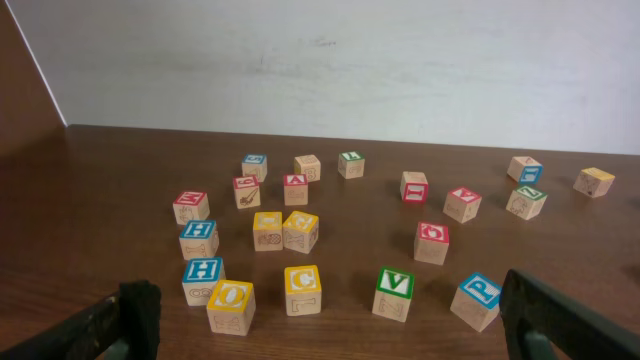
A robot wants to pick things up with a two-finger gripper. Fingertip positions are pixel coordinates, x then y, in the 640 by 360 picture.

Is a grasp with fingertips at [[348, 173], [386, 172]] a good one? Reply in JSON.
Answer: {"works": false, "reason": "finger_hits_object"}

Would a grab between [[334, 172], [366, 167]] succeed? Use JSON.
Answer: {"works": true}

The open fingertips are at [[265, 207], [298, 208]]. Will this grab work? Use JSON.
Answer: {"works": false, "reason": "misses"}

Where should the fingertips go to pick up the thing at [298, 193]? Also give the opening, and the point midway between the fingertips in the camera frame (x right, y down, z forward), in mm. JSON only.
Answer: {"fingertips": [[280, 196], [311, 196]], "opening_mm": 42, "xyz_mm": [-34, 21, 437]}

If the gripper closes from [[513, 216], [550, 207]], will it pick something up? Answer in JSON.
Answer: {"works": true}

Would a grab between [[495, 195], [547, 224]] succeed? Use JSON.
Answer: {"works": true}

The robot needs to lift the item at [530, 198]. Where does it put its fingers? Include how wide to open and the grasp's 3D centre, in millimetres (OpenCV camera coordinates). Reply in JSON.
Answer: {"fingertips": [[500, 198], [549, 215]], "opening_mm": 58, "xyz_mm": [270, 34, 428]}

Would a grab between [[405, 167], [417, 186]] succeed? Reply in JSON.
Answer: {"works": false, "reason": "finger_hits_object"}

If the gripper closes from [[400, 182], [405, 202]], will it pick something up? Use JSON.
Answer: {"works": true}

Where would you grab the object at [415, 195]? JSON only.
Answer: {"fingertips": [[393, 191], [430, 193]]}

